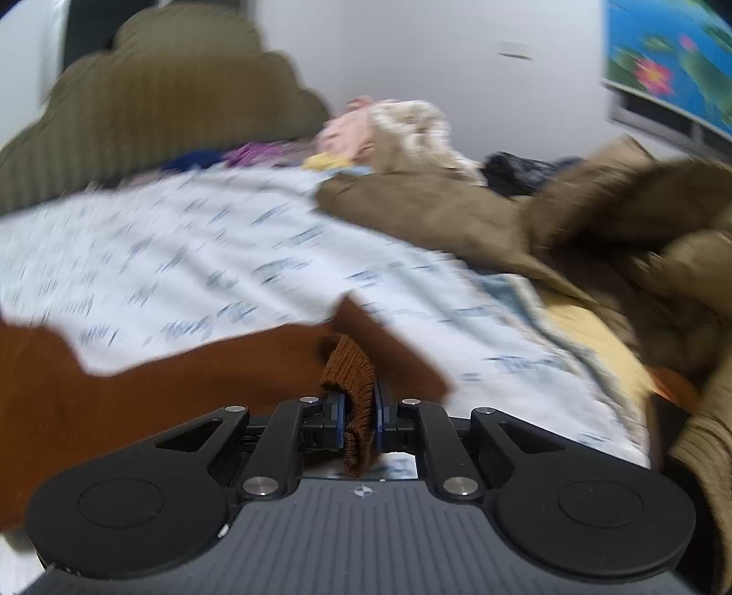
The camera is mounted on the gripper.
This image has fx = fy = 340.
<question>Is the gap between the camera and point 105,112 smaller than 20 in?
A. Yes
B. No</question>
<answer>B</answer>
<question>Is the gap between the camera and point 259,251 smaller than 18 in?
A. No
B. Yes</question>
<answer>B</answer>
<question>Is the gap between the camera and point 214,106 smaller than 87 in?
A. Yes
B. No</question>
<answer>A</answer>
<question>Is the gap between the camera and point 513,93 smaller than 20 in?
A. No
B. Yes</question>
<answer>A</answer>
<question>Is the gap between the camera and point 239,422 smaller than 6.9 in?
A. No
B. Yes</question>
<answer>B</answer>
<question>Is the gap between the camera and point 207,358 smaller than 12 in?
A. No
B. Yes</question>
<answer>B</answer>
